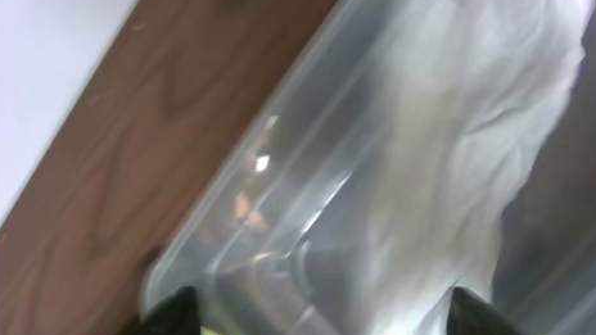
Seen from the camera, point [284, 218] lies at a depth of 261 mm.
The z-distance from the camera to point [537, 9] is 199 mm.
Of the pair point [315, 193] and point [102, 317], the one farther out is point [102, 317].
